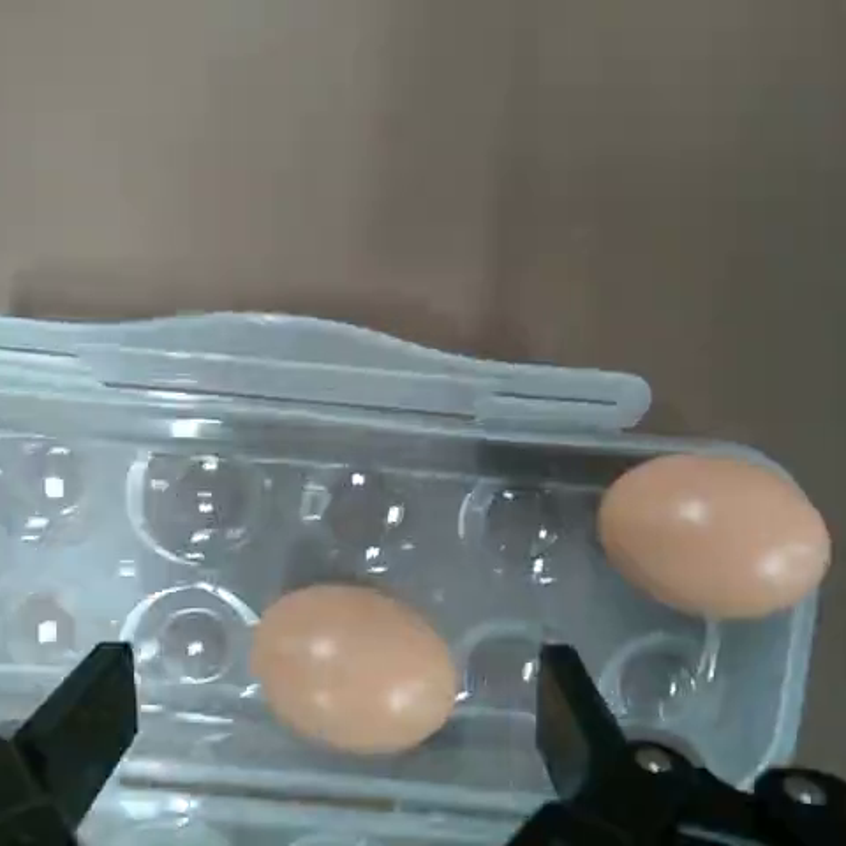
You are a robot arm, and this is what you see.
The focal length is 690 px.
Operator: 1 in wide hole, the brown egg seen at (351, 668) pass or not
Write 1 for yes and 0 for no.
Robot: 0
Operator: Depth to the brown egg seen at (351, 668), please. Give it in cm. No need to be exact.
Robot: About 18 cm
